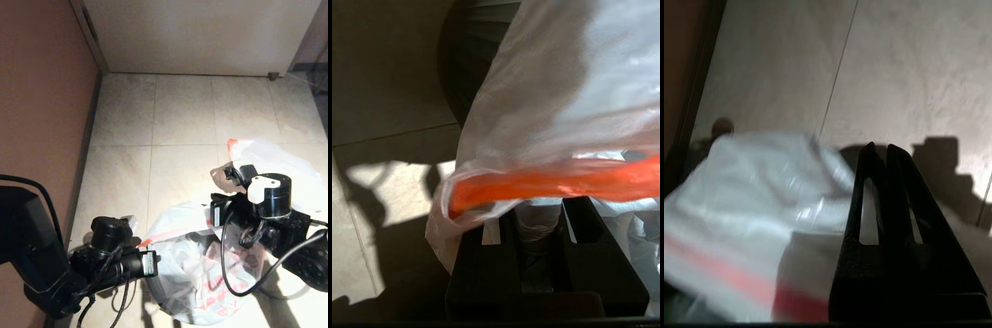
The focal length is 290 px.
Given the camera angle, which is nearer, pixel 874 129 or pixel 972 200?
pixel 972 200

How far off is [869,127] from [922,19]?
208 mm

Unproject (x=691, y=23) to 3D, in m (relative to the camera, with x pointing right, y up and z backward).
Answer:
(-0.276, 0.287, -0.632)

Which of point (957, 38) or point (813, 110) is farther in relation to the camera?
point (813, 110)

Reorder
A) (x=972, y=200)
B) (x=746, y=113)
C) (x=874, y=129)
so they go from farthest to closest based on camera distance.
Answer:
1. (x=746, y=113)
2. (x=874, y=129)
3. (x=972, y=200)

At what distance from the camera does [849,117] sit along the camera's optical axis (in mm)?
535

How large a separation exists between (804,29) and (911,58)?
229 mm

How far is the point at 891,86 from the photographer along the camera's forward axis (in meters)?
0.505

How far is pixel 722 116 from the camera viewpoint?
65.8 cm

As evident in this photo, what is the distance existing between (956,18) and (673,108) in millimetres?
580

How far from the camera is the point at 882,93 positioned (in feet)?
1.680

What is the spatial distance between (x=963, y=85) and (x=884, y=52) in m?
0.153

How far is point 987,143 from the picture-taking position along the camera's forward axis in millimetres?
432

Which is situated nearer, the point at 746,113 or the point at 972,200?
the point at 972,200

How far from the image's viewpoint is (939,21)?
47.9cm

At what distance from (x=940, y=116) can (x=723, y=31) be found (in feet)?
1.671

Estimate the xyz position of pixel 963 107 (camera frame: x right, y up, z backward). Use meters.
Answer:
(0.217, 0.090, -0.450)

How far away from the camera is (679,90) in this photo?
2.136 ft

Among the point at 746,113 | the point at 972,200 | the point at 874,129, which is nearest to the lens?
the point at 972,200

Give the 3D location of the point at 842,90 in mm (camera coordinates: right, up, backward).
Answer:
(27, 135, -545)

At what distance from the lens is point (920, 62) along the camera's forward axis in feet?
1.595

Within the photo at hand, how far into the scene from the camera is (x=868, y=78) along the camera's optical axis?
52.6cm

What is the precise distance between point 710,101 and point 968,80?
0.531 meters
